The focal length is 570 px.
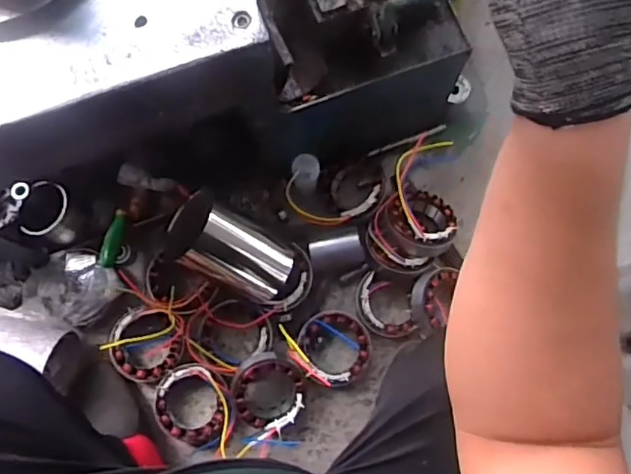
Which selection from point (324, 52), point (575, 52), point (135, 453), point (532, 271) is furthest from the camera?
point (135, 453)

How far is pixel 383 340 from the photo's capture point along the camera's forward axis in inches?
36.65

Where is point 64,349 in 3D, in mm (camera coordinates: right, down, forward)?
(-404, 181, 920)

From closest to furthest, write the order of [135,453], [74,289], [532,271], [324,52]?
[532,271]
[324,52]
[135,453]
[74,289]

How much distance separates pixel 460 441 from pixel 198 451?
1.993ft

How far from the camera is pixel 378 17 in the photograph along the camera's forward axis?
2.259 ft

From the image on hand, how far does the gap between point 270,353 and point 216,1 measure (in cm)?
52.2

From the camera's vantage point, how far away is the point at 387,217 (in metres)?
0.923

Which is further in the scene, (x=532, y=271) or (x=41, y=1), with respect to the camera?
(x=41, y=1)

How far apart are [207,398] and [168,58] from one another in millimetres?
562

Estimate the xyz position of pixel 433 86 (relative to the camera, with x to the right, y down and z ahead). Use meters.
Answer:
(0.251, -0.319, 1.211)

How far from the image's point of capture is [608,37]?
0.242 meters

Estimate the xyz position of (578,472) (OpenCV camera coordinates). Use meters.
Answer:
(0.165, 0.148, 0.358)

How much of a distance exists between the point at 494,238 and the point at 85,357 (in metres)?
0.784

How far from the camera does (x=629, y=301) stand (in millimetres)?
828

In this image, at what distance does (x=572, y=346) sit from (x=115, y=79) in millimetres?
476

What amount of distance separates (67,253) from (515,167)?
0.817m

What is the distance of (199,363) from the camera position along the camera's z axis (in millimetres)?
885

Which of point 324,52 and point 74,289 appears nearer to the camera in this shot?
point 324,52

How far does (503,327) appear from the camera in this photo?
34.2 cm

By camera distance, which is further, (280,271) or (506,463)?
(280,271)

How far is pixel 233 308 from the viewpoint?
3.071 ft

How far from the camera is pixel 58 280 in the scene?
0.914 m
